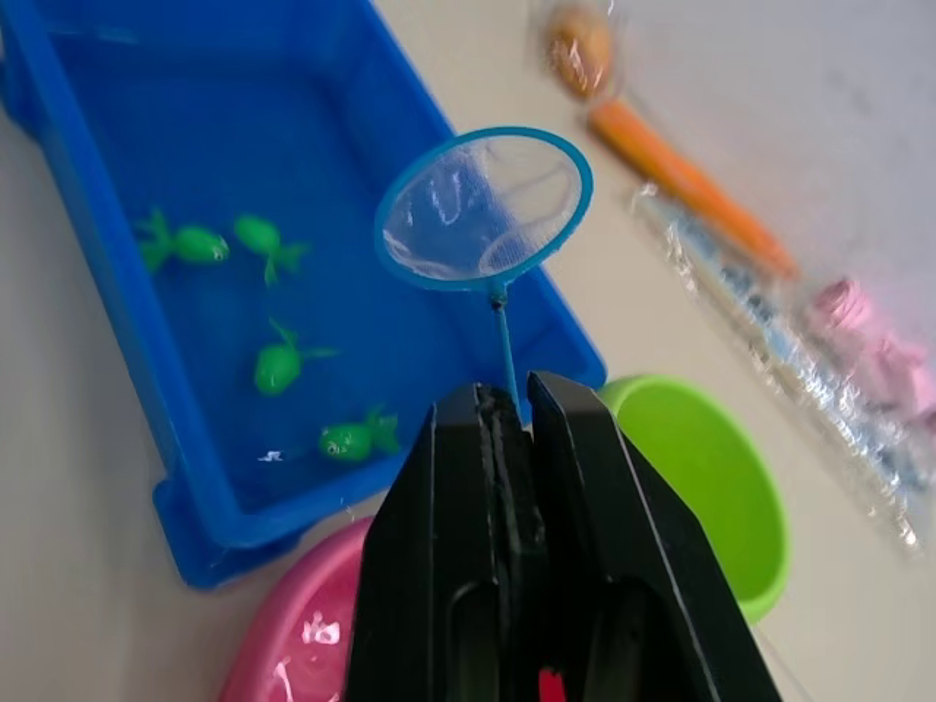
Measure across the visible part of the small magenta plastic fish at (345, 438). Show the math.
Real size ≈ 3.7 cm
Edges: (318, 445), (396, 428)
Apparent size = sqrt((396 - 318)^2 + (445 - 428)^2) = 80 px
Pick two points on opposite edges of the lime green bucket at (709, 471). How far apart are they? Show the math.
Real size ≈ 10.2 cm
Edges: (647, 376), (785, 585)
Apparent size = sqrt((785 - 647)^2 + (585 - 376)^2) = 250 px
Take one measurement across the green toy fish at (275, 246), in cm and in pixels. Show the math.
Real size ≈ 2.9 cm
Edges: (258, 218), (290, 270)
Apparent size = sqrt((290 - 258)^2 + (270 - 218)^2) = 61 px
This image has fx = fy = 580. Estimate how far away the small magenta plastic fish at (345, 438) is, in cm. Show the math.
Depth = focal length * real size / apparent size = 580 * 3.7 / 80 = 26.8 cm
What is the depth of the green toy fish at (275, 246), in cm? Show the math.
Depth = focal length * real size / apparent size = 580 * 2.9 / 61 = 27.6 cm
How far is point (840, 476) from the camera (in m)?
0.469
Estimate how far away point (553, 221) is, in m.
0.190
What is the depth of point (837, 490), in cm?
45.9
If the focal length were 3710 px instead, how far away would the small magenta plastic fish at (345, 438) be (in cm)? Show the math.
Depth = focal length * real size / apparent size = 3710 * 3.7 / 80 = 171.6 cm
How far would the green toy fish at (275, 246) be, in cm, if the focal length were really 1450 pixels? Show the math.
Depth = focal length * real size / apparent size = 1450 * 2.9 / 61 = 68.9 cm
